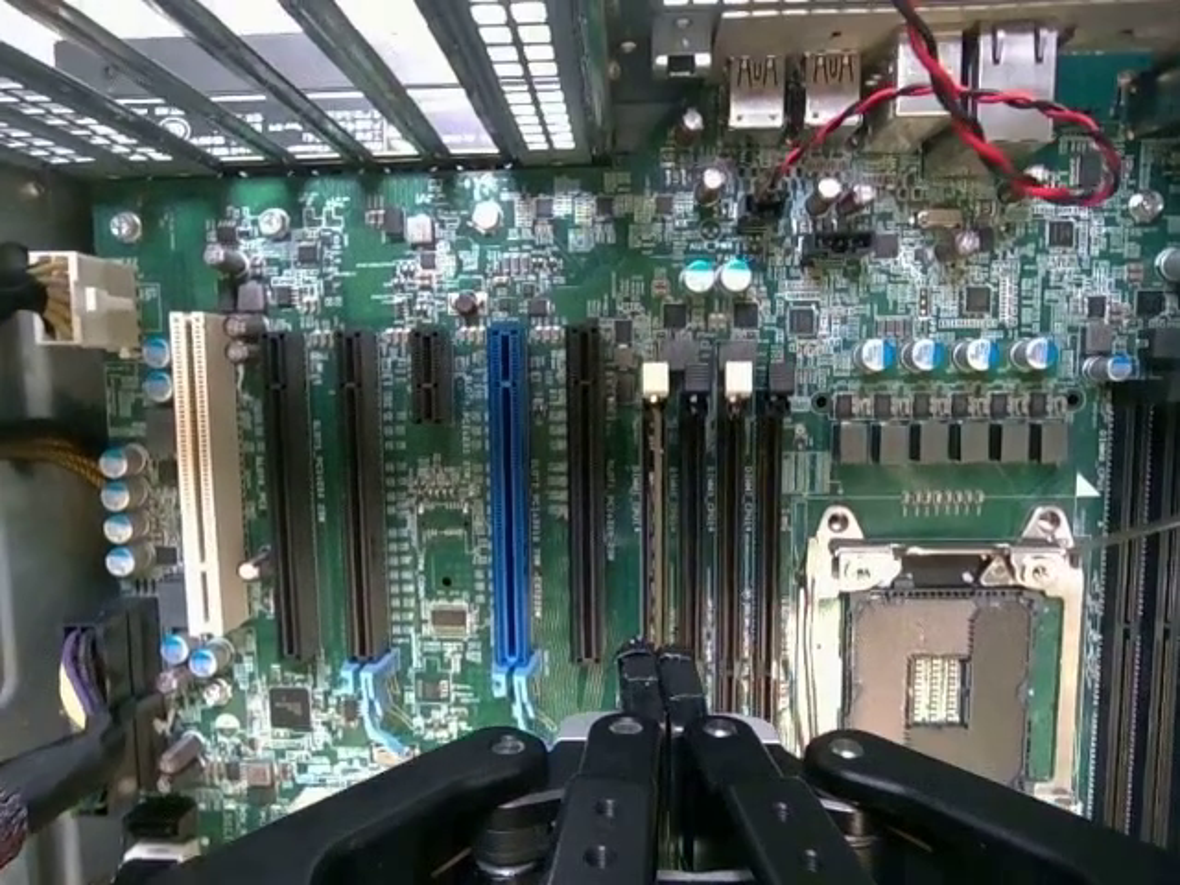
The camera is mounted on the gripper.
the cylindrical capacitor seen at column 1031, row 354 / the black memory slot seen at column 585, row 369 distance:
11 cm.
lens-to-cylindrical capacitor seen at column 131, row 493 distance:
20 cm.
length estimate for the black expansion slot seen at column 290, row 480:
9 cm.
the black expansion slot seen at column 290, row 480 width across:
1 cm.
